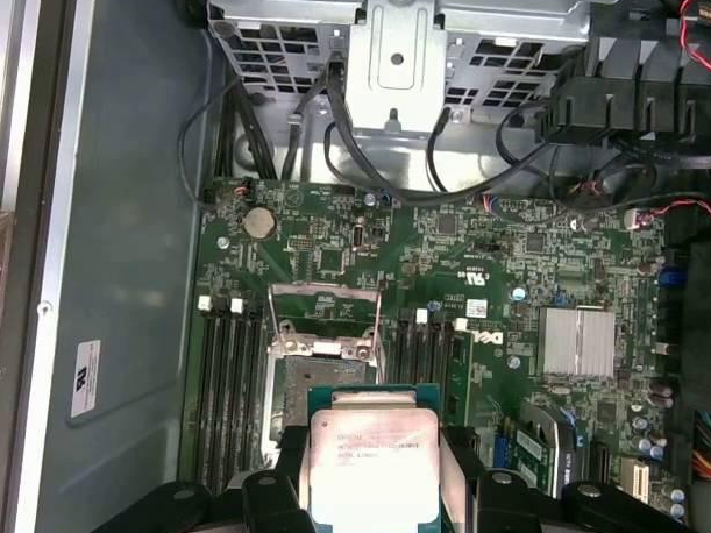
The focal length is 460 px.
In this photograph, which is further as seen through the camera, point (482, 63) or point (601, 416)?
point (601, 416)

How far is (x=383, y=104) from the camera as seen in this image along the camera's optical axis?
0.226 meters

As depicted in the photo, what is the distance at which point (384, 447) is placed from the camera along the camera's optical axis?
15.0cm

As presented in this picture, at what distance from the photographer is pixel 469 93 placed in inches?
11.72

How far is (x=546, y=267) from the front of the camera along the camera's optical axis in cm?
30.1

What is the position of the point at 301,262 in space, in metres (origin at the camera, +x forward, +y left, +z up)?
(0.302, 0.035, 0.003)

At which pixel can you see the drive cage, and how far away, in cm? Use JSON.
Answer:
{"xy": [399, 30], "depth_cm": 22.8}

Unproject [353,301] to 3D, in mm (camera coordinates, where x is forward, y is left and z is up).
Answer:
(300, 2, -23)

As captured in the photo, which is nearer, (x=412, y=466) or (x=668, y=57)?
(x=412, y=466)

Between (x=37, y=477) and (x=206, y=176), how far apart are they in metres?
0.210

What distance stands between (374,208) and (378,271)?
41mm

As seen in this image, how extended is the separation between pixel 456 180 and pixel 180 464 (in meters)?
0.261

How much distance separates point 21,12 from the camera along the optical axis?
0.342 meters

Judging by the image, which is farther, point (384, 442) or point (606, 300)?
point (606, 300)

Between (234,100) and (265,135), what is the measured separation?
0.031 meters

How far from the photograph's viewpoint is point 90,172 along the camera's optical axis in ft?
0.554

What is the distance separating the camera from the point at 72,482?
0.186 m

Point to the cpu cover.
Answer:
(326, 291)

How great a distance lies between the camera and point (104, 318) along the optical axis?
200 millimetres
